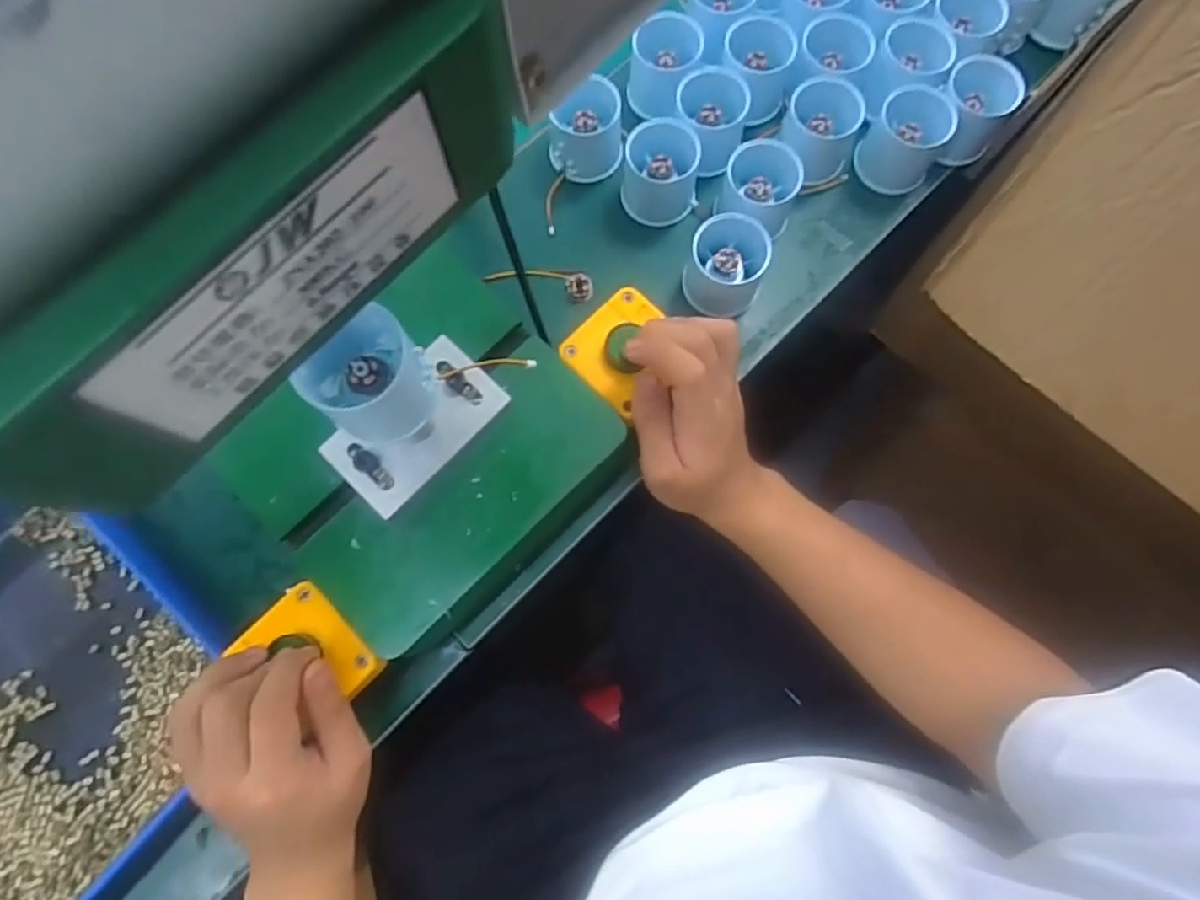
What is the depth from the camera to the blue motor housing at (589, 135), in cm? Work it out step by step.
Edges: (591, 75), (591, 184)
Real size across the line of sight: about 8.0 cm
Apparent size = 184 - 75 = 109 px
Focal length: about 670 px
Depth = focal length * real size / apparent size = 670 * 8.0 / 109 = 49.2 cm
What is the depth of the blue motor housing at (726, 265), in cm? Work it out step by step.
Edges: (728, 212), (728, 318)
Real size across the line of sight: about 7.4 cm
Apparent size = 318 - 212 = 106 px
Depth = focal length * real size / apparent size = 670 * 7.4 / 106 = 46.8 cm
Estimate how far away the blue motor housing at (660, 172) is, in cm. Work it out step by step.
Edges: (661, 117), (660, 227)
Real size across the line of sight: about 8.0 cm
Apparent size = sqrt((661 - 660)^2 + (227 - 117)^2) = 110 px
Depth = focal length * real size / apparent size = 670 * 8.0 / 110 = 48.7 cm
